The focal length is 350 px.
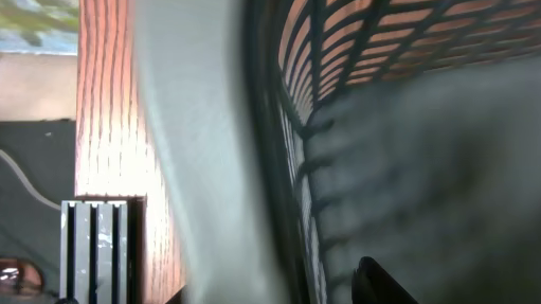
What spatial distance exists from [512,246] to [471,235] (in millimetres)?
37

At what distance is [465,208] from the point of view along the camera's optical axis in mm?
282

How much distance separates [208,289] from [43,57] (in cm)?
135.8

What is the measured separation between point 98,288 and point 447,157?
32.8cm

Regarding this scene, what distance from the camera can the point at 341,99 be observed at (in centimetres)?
29.8

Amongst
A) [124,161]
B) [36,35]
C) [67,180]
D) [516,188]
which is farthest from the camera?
[67,180]

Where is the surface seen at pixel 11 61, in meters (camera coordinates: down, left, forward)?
(-0.292, 0.840, 1.154)

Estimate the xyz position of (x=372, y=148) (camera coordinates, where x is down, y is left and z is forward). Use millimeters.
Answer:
(-3, -89, 295)

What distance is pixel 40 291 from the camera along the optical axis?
3.683 ft

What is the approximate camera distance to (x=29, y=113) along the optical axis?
115.2cm

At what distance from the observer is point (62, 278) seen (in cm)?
31.3

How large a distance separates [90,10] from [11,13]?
0.639m

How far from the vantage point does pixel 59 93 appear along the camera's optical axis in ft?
3.803

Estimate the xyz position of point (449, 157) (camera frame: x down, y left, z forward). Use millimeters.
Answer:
(4, -153, 285)

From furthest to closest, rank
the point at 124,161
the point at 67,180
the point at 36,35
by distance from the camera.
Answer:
the point at 67,180 → the point at 36,35 → the point at 124,161

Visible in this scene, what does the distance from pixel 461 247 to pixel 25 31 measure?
1.091m

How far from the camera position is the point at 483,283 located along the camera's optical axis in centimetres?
28.1

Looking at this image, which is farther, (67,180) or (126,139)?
(67,180)

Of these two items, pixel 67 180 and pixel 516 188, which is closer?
pixel 516 188

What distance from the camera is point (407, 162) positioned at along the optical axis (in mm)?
289

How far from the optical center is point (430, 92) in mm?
286

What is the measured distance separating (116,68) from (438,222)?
32.9 cm
